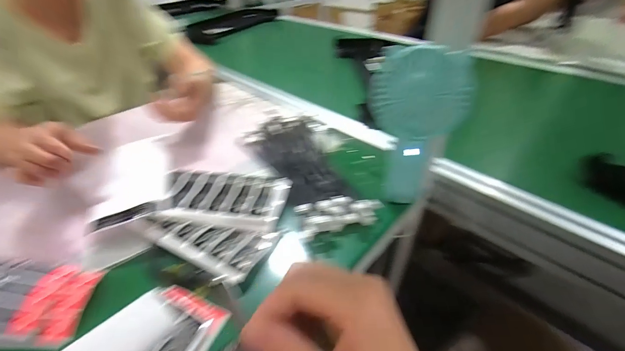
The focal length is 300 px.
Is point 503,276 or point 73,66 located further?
point 503,276

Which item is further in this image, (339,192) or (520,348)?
(520,348)

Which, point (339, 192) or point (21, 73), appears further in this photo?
point (21, 73)

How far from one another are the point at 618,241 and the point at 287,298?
43.3cm

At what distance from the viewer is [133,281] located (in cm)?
32.6

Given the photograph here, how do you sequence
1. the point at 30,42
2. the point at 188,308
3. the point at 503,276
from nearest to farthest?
the point at 188,308, the point at 30,42, the point at 503,276

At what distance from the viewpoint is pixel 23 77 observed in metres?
0.578

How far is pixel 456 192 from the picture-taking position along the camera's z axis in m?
0.469

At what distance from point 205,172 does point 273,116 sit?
163 mm

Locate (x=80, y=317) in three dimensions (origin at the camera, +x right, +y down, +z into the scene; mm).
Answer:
(-232, 142, 295)

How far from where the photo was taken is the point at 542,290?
3.406 feet

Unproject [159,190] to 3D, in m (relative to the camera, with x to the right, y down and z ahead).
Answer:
(-0.213, 0.021, 0.410)

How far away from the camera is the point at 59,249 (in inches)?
13.79

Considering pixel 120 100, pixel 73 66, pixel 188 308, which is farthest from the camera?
pixel 120 100

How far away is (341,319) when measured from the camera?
15.0 cm

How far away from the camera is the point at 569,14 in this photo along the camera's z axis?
863mm

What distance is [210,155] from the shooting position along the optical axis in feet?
1.614

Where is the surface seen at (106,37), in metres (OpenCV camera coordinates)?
(-0.448, -0.299, 0.642)

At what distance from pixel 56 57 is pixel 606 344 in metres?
1.637

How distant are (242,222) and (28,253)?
24.1 cm

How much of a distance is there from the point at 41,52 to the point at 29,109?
115 mm

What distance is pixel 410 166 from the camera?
374mm
